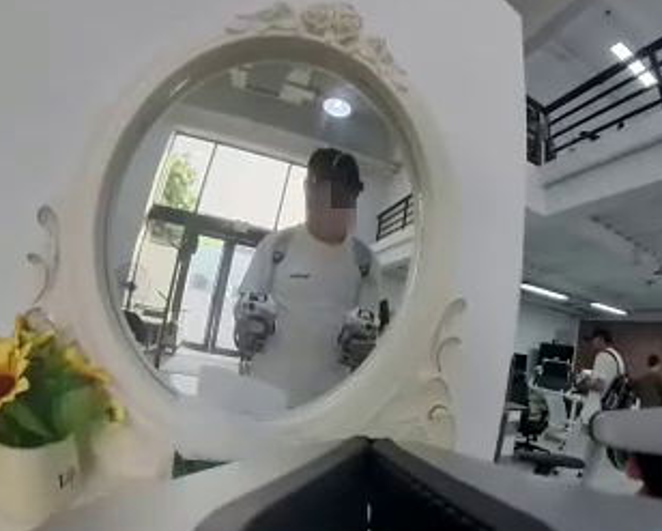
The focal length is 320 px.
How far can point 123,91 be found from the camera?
1.266 feet

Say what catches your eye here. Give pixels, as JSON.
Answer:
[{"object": "pale vase", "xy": [13, 480]}]

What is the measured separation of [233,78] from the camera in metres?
0.47

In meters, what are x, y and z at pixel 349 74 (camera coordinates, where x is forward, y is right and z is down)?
(0.507, 0.026, -0.323)

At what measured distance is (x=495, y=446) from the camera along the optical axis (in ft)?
1.71

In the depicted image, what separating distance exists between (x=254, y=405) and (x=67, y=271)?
0.975 feet

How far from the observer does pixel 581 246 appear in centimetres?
322.5

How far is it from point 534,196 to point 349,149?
2729mm

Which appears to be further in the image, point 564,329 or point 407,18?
point 564,329

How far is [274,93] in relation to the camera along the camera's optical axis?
49.2 cm

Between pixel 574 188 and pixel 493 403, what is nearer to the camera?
pixel 493 403

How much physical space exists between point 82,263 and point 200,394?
0.23 metres

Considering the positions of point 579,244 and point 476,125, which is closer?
point 476,125

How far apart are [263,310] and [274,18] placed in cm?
44.8

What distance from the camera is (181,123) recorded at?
17.67 inches

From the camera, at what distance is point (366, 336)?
469mm

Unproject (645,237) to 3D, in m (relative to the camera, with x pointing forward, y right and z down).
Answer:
(2.763, 3.595, -0.379)

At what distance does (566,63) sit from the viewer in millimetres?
3861
